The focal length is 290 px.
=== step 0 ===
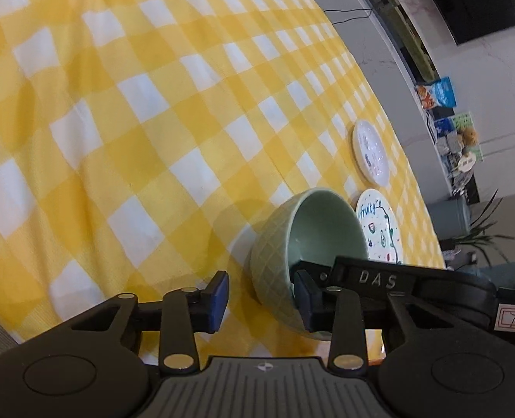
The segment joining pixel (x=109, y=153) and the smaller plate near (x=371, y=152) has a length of 335 millimetres.
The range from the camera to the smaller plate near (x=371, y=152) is 369 millimetres.
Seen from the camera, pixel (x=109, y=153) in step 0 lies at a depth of 134 millimetres.
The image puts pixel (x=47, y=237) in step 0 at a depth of 105 millimetres.
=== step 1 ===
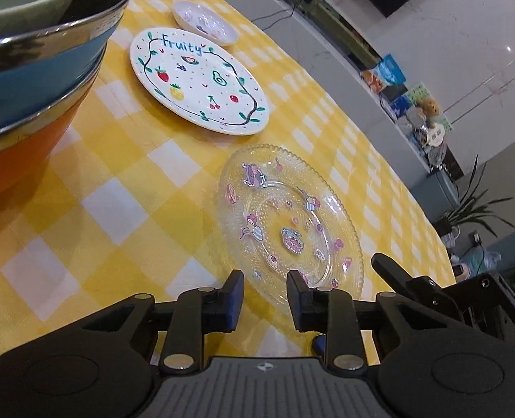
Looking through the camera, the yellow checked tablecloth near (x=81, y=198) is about 123 millimetres away.
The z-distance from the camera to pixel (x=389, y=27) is 1285 millimetres.
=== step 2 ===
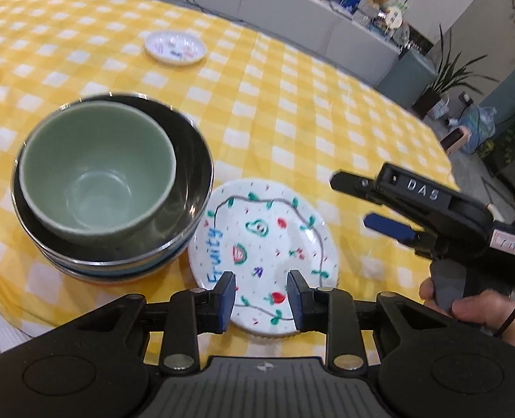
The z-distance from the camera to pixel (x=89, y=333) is 65 millimetres.
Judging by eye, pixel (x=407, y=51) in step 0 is 1351 millimetres from the camera.
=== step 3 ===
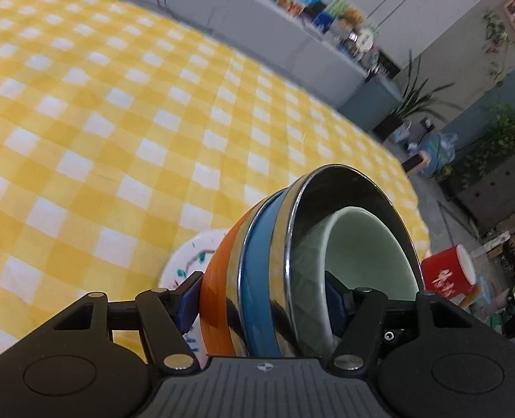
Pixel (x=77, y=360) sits 53 millimetres from the camera.
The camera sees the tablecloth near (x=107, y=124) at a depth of 246 millimetres.
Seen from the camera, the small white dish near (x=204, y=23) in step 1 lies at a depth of 303 millimetres.
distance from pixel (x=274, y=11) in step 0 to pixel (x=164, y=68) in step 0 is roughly 202 millimetres
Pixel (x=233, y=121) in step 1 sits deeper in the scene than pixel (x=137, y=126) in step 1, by 58 millimetres.
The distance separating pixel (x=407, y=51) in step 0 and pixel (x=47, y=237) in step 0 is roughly 1841 millimetres.
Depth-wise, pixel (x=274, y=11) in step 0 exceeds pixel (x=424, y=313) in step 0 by 206 millimetres.
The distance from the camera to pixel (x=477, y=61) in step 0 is 1123 millimetres.
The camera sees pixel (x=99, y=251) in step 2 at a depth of 127 millimetres.
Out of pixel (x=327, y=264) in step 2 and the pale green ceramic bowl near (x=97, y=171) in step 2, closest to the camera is the pale green ceramic bowl near (x=97, y=171) in step 2.
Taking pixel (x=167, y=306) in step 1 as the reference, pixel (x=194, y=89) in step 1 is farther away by 122 millimetres.
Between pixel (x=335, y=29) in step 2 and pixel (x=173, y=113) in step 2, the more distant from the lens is pixel (x=335, y=29) in step 2.
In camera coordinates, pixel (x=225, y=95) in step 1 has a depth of 241 millimetres.
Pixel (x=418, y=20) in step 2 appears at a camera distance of 1351 millimetres.
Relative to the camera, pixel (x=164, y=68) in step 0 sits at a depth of 167 millimetres.
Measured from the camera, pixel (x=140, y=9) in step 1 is 236 millimetres away.
